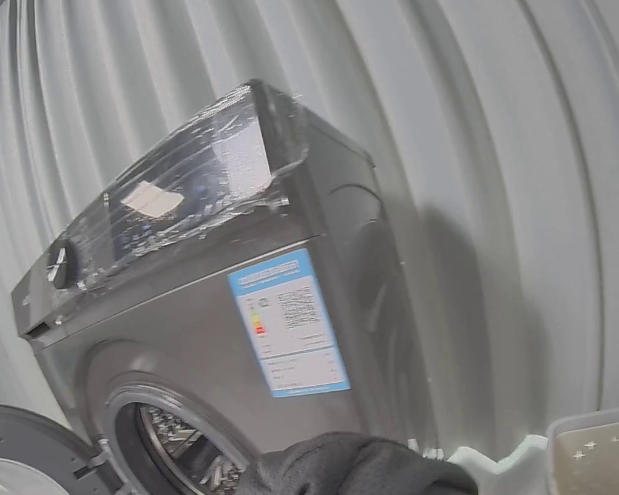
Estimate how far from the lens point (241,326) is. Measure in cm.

24.4cm.

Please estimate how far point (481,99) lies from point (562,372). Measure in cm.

69.1cm.

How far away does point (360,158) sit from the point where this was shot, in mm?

477mm.

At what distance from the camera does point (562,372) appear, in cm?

61.5cm.

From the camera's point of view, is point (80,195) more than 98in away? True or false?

False.

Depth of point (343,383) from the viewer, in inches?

8.6in.

